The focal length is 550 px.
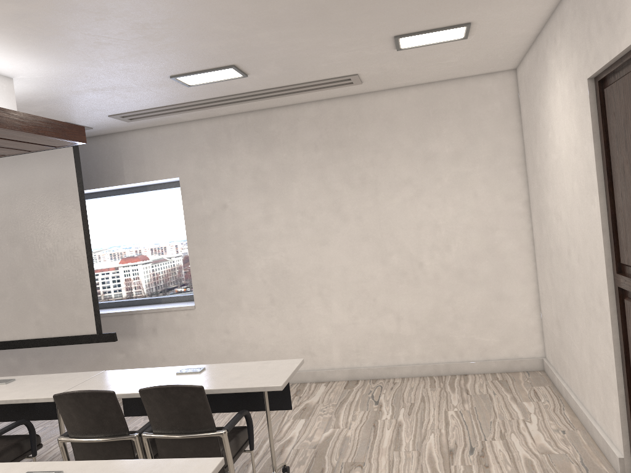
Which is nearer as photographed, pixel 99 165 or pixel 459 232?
pixel 459 232

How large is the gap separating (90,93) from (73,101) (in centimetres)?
29

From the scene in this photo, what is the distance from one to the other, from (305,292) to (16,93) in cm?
319

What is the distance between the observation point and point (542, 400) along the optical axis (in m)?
4.55

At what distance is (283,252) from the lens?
5804mm

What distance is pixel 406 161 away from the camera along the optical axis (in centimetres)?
550

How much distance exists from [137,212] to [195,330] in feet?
5.41

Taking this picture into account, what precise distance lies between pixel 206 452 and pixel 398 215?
3249 millimetres

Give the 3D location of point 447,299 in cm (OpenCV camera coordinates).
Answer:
(133, 63, 549)

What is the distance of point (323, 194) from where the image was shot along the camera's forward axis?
5685 mm

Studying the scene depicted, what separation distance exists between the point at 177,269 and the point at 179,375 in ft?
9.83

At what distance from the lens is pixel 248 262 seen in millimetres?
5888

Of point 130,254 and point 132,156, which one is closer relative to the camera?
point 132,156

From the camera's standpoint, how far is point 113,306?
21.8ft

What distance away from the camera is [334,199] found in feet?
18.6

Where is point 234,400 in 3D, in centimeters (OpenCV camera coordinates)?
(-57, 115, 382)

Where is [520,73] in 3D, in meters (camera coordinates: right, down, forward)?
(1.90, -1.51, 5.07)

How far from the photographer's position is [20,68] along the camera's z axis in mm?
3598

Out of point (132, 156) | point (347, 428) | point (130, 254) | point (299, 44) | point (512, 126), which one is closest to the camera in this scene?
point (299, 44)

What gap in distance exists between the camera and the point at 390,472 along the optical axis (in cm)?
361

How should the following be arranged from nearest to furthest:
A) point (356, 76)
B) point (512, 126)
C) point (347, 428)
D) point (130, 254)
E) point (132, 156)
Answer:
point (347, 428) < point (356, 76) < point (512, 126) < point (132, 156) < point (130, 254)

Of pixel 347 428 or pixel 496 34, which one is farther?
pixel 347 428

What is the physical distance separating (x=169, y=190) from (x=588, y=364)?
15.5 ft
